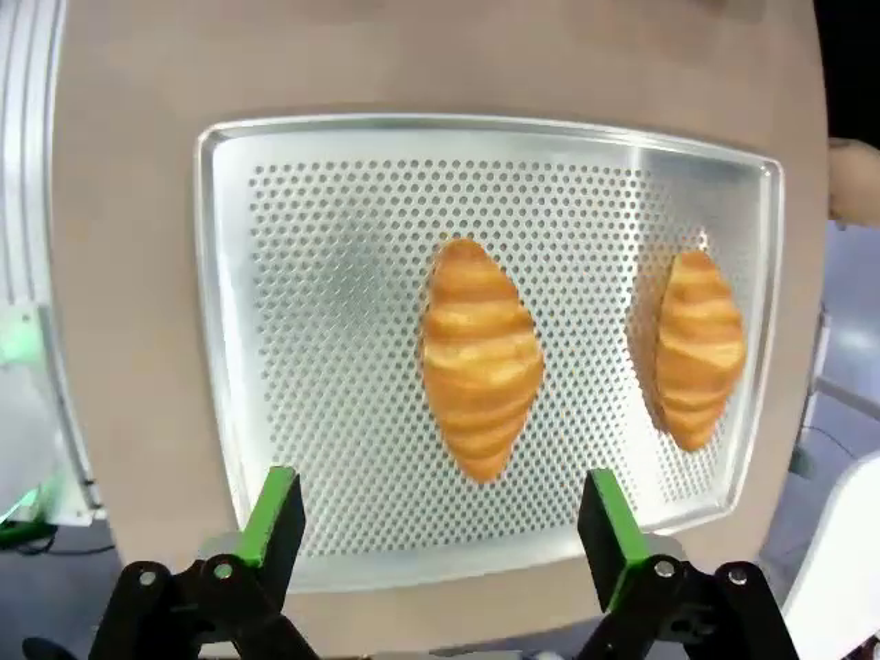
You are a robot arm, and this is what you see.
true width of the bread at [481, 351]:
7 cm
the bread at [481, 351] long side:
14 cm
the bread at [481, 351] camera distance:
26 cm
